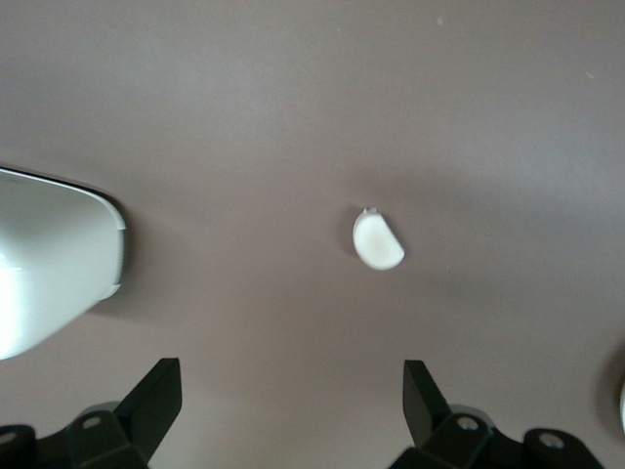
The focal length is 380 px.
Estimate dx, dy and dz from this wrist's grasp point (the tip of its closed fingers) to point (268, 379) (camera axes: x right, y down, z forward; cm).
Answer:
(-5.2, 12.1, 32.8)

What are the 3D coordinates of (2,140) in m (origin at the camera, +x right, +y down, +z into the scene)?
(-0.353, -0.111, 0.423)

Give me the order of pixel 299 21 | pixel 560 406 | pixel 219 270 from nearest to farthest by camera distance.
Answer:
pixel 299 21 → pixel 219 270 → pixel 560 406

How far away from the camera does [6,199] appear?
1.130 feet

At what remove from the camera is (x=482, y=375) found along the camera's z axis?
18.84 inches

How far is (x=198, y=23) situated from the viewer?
15.09 inches

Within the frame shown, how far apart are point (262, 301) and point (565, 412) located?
0.419 m

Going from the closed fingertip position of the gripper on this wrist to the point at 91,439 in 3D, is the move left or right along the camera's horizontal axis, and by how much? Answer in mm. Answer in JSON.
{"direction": "left", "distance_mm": 50}

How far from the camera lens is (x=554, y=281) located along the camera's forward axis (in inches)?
17.39

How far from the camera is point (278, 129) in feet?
1.339

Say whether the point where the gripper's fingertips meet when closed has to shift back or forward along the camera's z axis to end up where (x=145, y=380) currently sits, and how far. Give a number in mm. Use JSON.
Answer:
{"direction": "back", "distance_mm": 32}

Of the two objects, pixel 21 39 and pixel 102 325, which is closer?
pixel 21 39

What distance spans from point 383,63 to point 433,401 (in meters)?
0.355

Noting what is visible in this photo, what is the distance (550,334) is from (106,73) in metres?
0.591

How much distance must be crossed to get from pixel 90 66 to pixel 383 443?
1.900ft

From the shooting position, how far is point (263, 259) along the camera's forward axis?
449 millimetres

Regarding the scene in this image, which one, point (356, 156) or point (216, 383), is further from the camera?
point (216, 383)

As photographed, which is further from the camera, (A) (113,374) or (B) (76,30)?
(A) (113,374)

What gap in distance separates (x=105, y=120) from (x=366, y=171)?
0.959ft

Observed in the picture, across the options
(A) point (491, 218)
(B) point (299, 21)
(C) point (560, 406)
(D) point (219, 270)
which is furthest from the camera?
(C) point (560, 406)

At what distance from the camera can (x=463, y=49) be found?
1.246ft

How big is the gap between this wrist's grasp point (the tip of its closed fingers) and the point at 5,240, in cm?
27.5

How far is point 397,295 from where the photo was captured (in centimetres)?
45.5

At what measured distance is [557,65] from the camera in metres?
0.381

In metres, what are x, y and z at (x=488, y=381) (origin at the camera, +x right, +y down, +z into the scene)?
(0.221, 0.182, 0.480)

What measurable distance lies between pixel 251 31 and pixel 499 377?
499 mm

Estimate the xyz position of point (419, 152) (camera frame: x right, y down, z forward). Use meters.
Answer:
(0.112, -0.093, 0.409)
